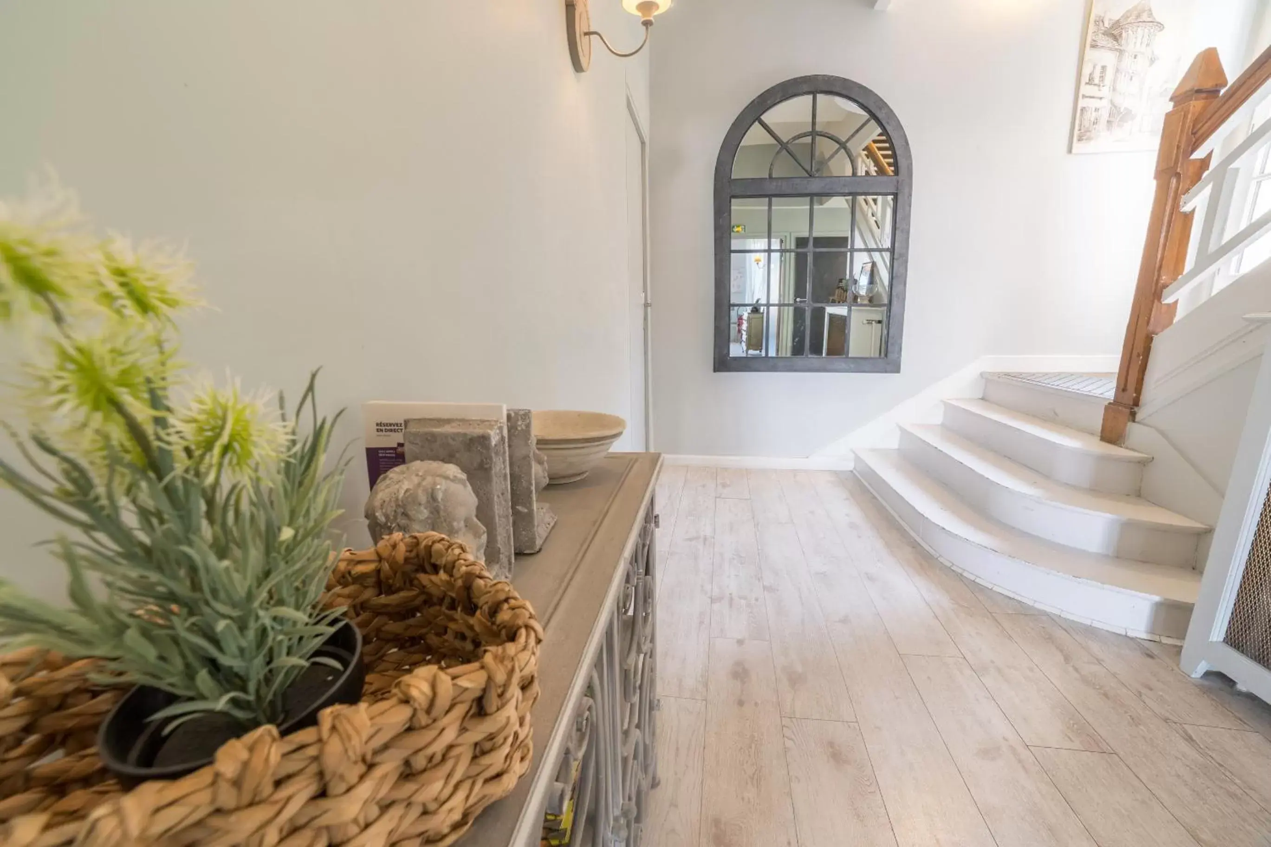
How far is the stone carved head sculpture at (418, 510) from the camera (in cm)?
48.6
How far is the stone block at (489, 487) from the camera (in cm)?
55.2
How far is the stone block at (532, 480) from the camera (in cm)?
64.5
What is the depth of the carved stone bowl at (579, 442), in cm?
90.5
